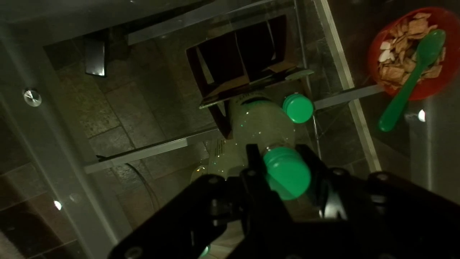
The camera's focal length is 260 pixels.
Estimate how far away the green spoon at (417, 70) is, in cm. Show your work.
Physical size ≈ 15.6 cm
Endpoints: (386, 131), (439, 29)
Size in pixels = √((439 − 386)² + (131 − 29)²) = 115 px
Depth = focal length × physical size ÷ size in pixels = 260 × 15.6 ÷ 115 = 35.3 cm
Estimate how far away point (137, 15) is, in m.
0.37
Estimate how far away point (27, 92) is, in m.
0.40
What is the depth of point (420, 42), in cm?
36.7
